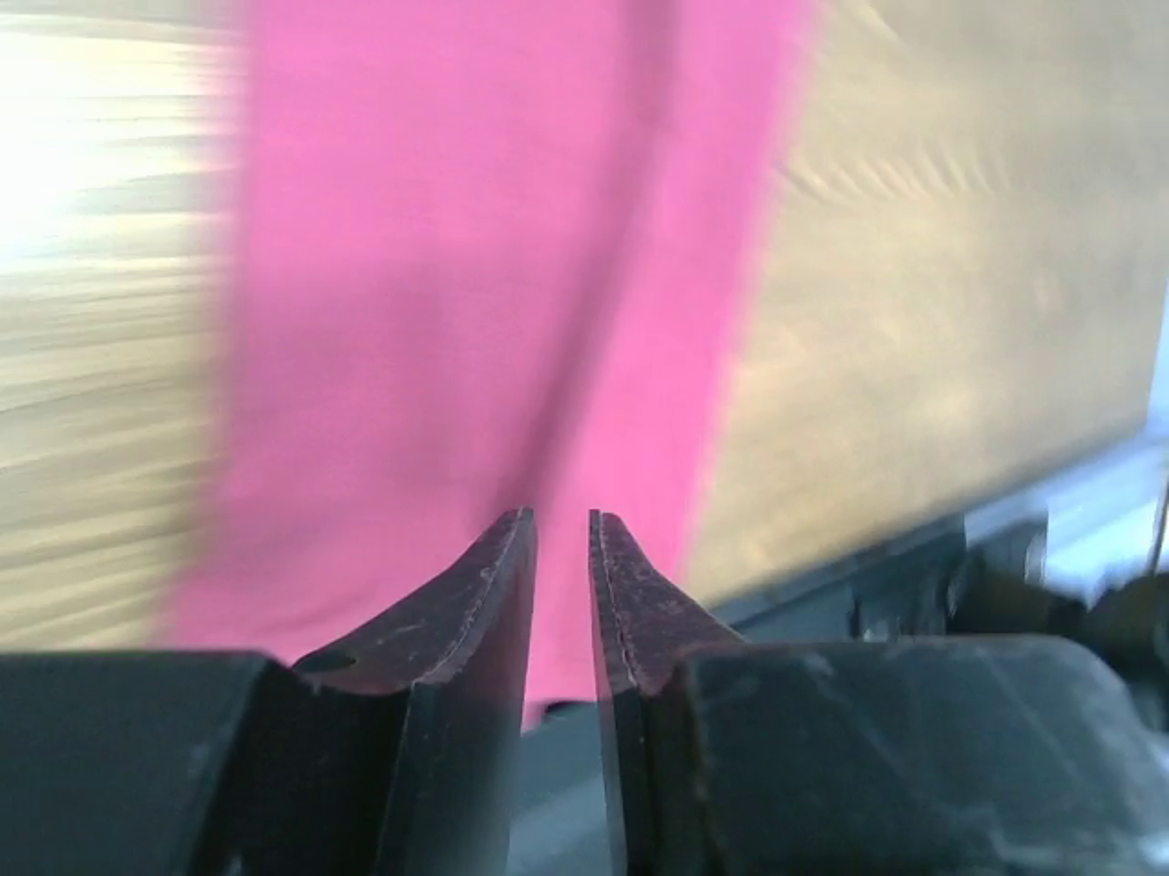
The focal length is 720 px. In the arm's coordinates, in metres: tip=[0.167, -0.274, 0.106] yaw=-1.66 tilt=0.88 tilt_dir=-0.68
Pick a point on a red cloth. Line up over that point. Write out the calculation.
Red cloth: at (501, 196)
Spot straight below the gripper: (402, 451)
Error right in the image: about 0.036 m
Error up in the image: about 0.081 m
Image right, in the arm's axes = (cos(yaw), sin(yaw)) = (cos(-1.66), sin(-1.66)) = (-0.089, -0.996)
Image up, in the arm's axes = (-sin(yaw), cos(yaw)) = (0.996, -0.089)
Move = error right * image right + error up * image up = 0.036 * (-0.089, -0.996) + 0.081 * (0.996, -0.089) = (0.077, -0.043) m
Goal = tip + move = (0.167, -0.274) + (0.077, -0.043) = (0.244, -0.317) m
Length of the move = sqrt(0.077^2 + (-0.043)^2) = 0.088 m
Lined up before the move (within 0.02 m)? 0.088 >= 0.02, so no
